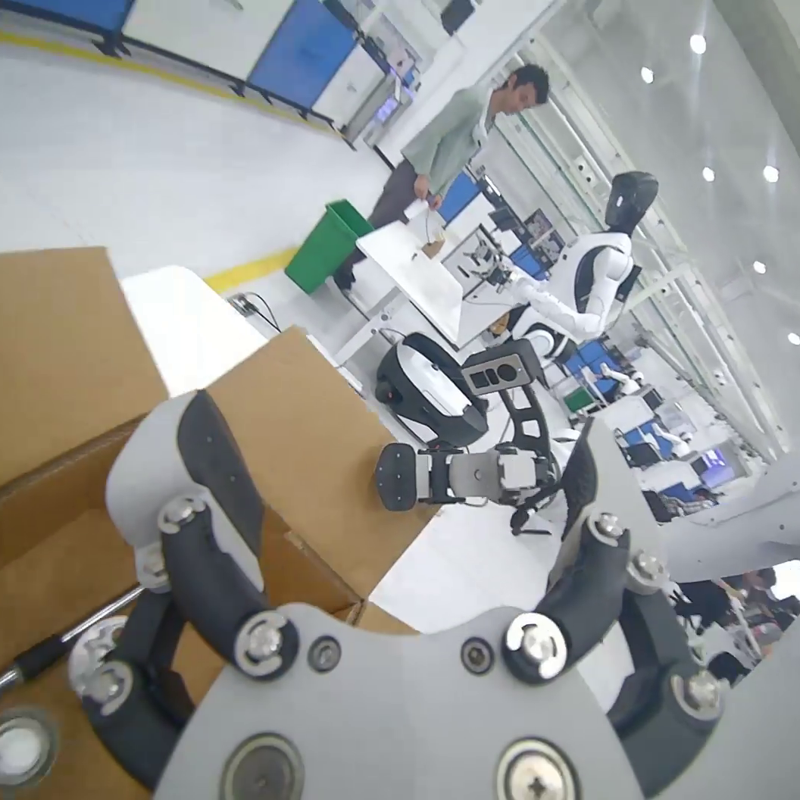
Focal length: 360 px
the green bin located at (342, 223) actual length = 53.5 cm
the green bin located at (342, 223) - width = 21.2 cm
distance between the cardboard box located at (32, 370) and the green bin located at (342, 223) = 180.9 cm
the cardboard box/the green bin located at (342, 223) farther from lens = the green bin
